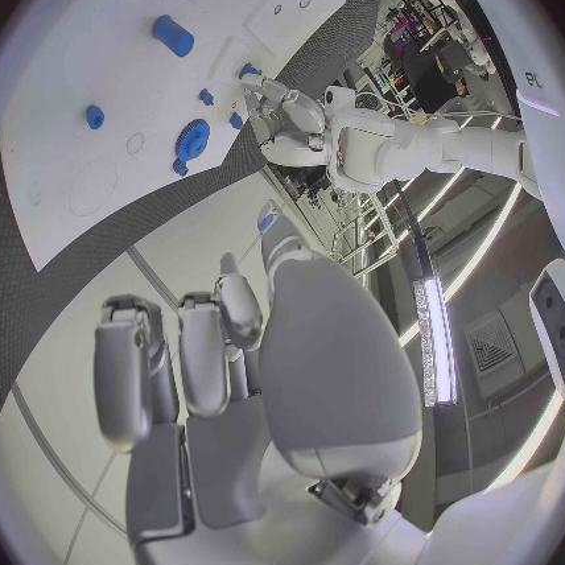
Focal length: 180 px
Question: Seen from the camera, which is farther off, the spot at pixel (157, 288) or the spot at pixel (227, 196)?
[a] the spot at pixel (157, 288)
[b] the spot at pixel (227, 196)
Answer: [b]

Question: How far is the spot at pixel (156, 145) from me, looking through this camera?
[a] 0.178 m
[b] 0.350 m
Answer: [a]

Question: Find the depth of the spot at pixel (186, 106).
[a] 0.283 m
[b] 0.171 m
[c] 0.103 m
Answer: [b]

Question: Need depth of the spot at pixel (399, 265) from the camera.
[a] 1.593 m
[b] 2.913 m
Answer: [b]

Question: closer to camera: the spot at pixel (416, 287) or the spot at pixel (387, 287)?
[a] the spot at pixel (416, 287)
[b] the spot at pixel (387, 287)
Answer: [a]

